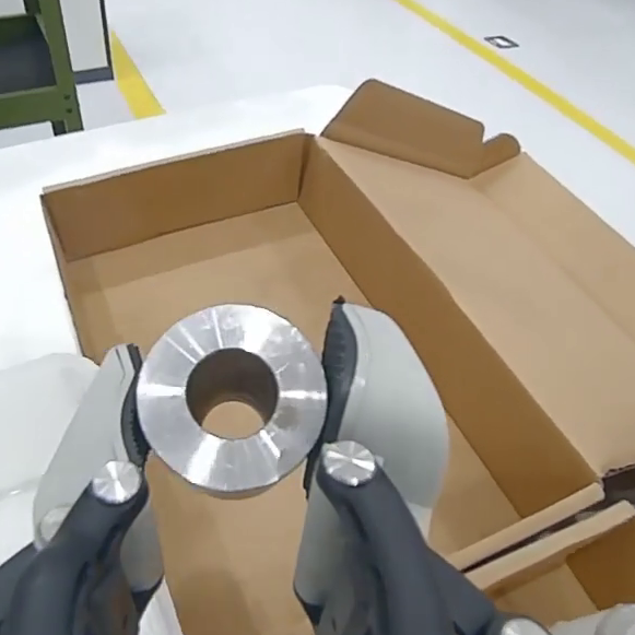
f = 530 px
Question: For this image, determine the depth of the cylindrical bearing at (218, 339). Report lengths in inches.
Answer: Around 4.6 inches.

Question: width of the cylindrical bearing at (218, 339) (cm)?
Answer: 4.0 centimeters wide.

